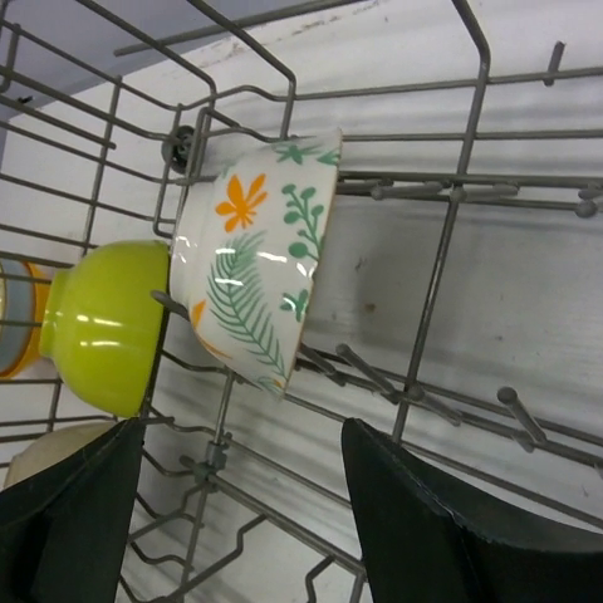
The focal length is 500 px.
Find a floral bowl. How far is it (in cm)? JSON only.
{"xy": [251, 229], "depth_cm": 16.6}
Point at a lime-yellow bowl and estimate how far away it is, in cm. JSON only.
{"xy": [101, 333], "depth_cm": 25.9}
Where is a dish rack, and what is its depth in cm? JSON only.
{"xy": [528, 436], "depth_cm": 19.7}
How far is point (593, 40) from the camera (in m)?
0.20
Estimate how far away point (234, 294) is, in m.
0.17
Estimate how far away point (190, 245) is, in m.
0.18
